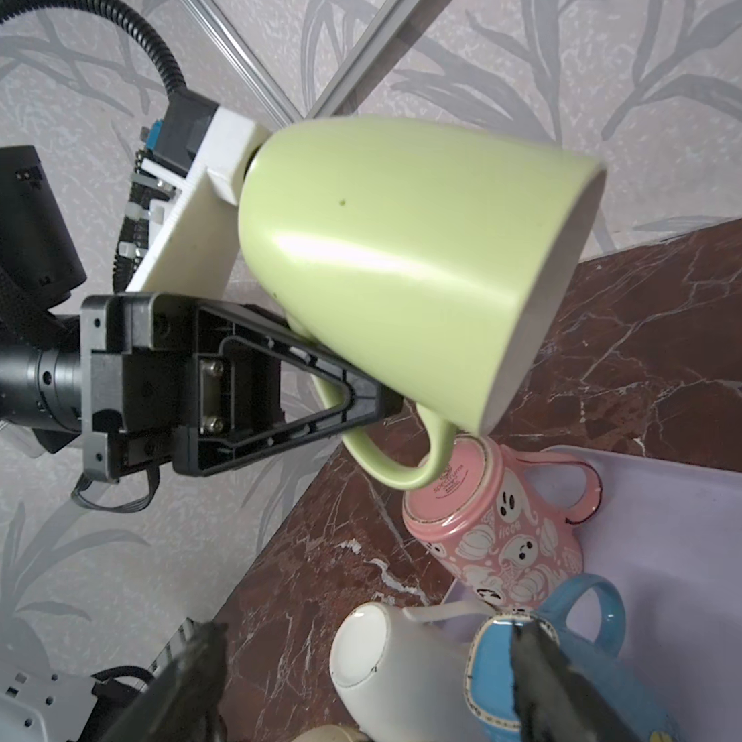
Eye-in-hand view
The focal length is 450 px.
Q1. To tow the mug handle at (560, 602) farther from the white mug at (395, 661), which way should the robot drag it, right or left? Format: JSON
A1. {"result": "right"}

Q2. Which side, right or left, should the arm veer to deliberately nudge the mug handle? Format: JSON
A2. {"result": "right"}

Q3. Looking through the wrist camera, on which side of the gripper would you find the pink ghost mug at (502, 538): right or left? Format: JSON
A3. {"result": "right"}

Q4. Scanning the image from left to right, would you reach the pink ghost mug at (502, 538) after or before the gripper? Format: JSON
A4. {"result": "after"}

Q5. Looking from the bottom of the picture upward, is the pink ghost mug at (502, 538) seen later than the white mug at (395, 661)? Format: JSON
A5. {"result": "yes"}

